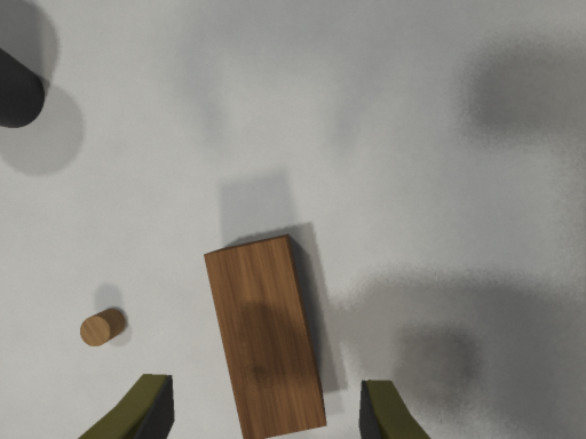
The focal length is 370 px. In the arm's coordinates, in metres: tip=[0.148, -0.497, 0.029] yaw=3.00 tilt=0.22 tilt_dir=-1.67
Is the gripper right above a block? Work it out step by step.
Block: at (266, 337)
Going straight down, the gripper lands at: (279, 333)
Gap right in the image ≈ -0.008 m
Gap up in the image ≈ -0.002 m
Image right, in the arm's axes = (cos(yaw), sin(yaw)) = (cos(3.00), sin(3.00)) = (-0.990, 0.141)
Image up, in the arm's axes = (-sin(yaw), cos(yaw)) = (-0.141, -0.990)
Move = gap right · image right + gap up · image up = -0.008 · (-0.990, 0.141) + (-0.002) · (-0.141, -0.990) = (0.008, 0.001) m
Target = tip + move = (0.148, -0.497) + (0.008, 0.001) = (0.156, -0.496) m
Distance to move = √(0.008² + 0.001²) = 0.008 m
Lined up (within 0.02 m)? 0.008 < 0.02, so yes
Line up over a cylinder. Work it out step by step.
Cylinder: at (102, 327)
Going straight down, the gripper lands at: (279, 333)
Gap right in the image ≈ -0.120 m
Gap up in the image ≈ -0.009 m
Image right, in the arm's axes = (cos(yaw), sin(yaw)) = (cos(3.00), sin(3.00)) = (-0.990, 0.141)
Image up, in the arm's axes = (-sin(yaw), cos(yaw)) = (-0.141, -0.990)
Move = gap right · image right + gap up · image up = -0.120 · (-0.990, 0.141) + (-0.009) · (-0.141, -0.990) = (0.120, -0.008) m
Target = tip + move = (0.148, -0.497) + (0.120, -0.008) = (0.268, -0.505) m
Distance to move = √(0.120² + (-0.008)²) = 0.120 m
Already lined up (within 0.02 m)? 0.120 ≥ 0.02, so no
